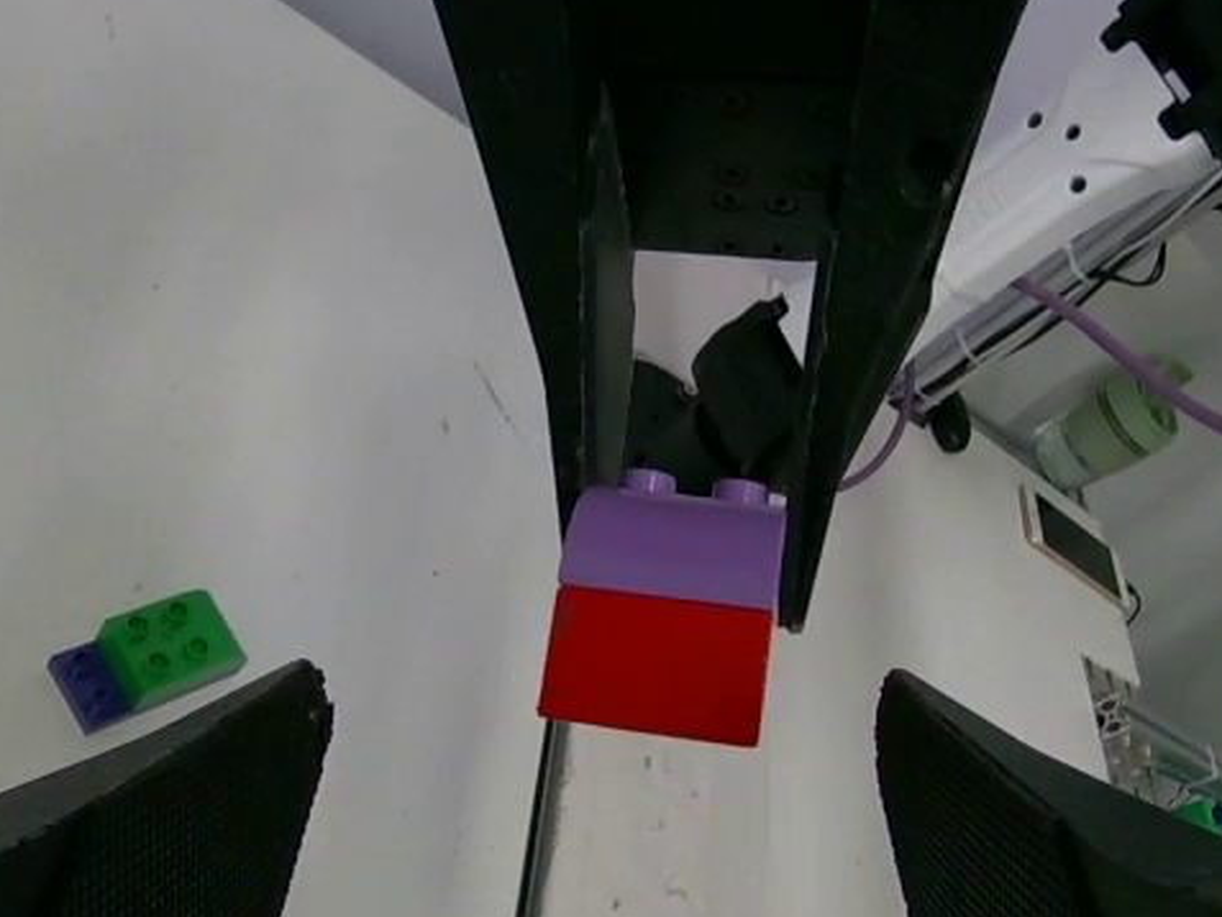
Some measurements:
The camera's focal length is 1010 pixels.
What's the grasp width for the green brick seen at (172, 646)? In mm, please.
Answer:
approximately 43 millimeters
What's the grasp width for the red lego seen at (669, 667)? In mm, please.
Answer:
approximately 19 millimeters
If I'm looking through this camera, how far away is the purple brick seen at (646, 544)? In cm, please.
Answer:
approximately 14.8 centimeters
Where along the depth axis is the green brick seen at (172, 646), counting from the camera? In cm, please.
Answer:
approximately 37.5 centimeters
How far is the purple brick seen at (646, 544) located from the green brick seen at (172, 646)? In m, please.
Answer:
approximately 0.289 meters
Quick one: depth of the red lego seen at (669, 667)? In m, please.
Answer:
approximately 0.141 meters
